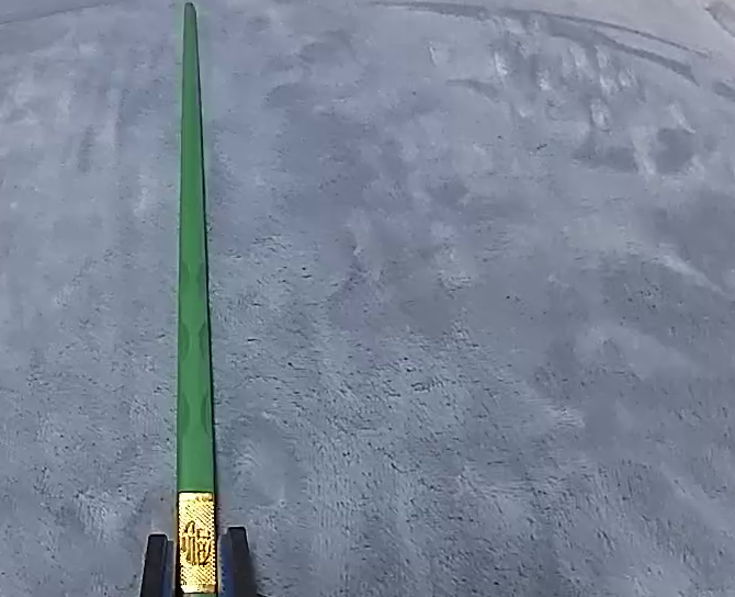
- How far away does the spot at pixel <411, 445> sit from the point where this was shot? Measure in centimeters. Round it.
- 14 cm
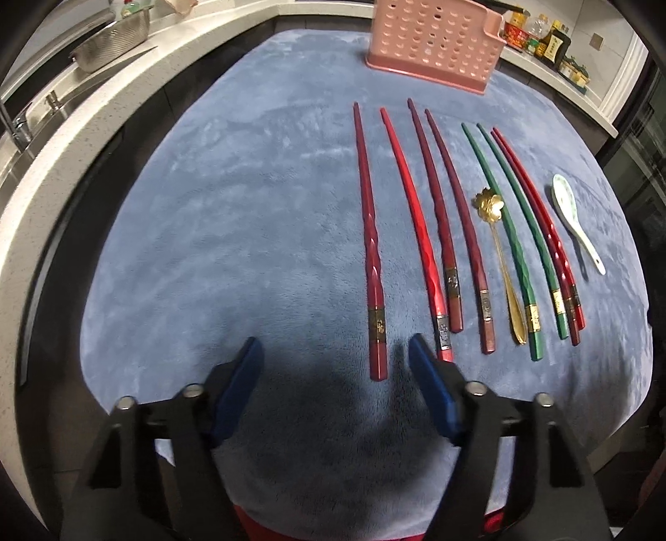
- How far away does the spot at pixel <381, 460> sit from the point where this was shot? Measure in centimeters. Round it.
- 11 cm
